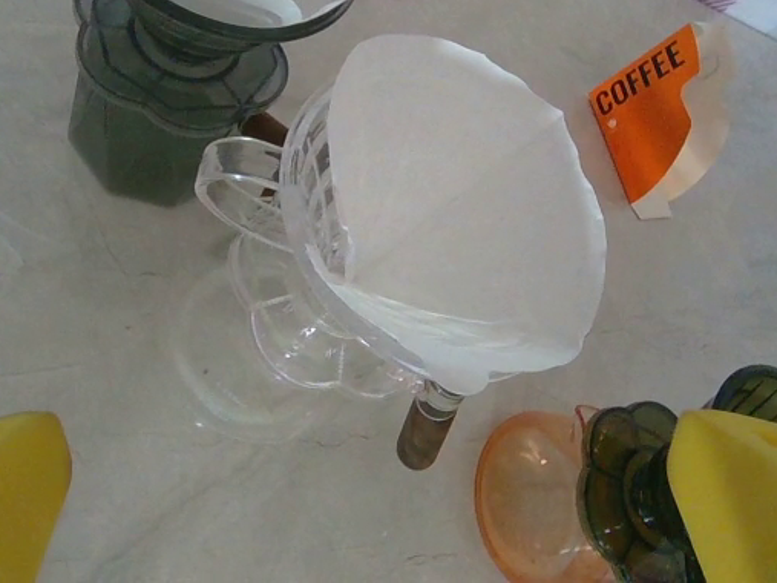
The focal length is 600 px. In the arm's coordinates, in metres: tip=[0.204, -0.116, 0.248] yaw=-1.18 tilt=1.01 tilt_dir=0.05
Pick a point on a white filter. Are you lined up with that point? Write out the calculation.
White filter: pixel (469, 210)
Where the gripper would land if lowered vertically: (130, 496)
Gap right in the image ≈ 0.064 m
Gap up in the image ≈ 0.079 m
Image right, in the arm's axes = (cos(yaw), sin(yaw)) = (cos(-1.18), sin(-1.18)) = (0.381, -0.925)
Image up, in the arm's axes = (-sin(yaw), cos(yaw)) = (0.925, 0.381)
Move = gap right × image right + gap up × image up = 0.064 × (0.381, -0.925) + 0.079 × (0.925, 0.381) = (0.097, -0.029) m
New position = tip + move = (0.204, -0.116) + (0.097, -0.029) = (0.301, -0.145) m
Length of the move = √(0.097² + (-0.029)²) = 0.101 m
Lined up (within 0.02 m)? 0.101 ≥ 0.02, so no
